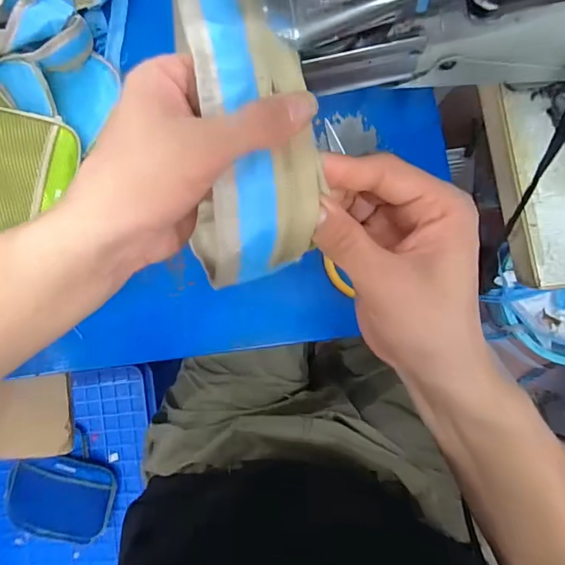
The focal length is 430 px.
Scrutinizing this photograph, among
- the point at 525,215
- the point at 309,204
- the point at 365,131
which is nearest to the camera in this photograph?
the point at 309,204

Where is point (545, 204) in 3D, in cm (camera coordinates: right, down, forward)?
(22.4, -6.9, 38.2)

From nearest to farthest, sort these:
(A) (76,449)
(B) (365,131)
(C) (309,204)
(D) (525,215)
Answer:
(C) (309,204), (D) (525,215), (B) (365,131), (A) (76,449)

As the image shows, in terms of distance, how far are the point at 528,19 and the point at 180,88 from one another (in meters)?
0.182

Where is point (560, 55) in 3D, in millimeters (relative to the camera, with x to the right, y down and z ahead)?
(159, -131, 245)

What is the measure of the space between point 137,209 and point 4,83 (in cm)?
40.4

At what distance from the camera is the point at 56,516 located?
2.751 feet

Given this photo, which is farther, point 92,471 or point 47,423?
point 92,471

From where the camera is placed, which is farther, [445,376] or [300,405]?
[300,405]

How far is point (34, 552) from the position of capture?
0.868 metres

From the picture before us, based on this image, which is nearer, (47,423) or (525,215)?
(525,215)

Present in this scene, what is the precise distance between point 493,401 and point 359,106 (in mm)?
340

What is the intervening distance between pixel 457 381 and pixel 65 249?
0.201 metres

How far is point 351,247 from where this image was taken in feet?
0.719

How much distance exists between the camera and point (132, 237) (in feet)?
0.624

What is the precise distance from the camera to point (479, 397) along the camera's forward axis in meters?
0.241

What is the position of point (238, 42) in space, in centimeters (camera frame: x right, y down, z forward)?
(-2.3, -12.4, 20.7)

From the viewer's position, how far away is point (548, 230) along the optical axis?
385 millimetres

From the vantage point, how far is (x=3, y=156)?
0.417 meters

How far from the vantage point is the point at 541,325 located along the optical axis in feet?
3.040

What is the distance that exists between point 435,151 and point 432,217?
0.276 meters

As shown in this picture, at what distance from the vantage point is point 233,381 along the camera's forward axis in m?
0.515

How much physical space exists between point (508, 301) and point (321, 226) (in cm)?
78.2
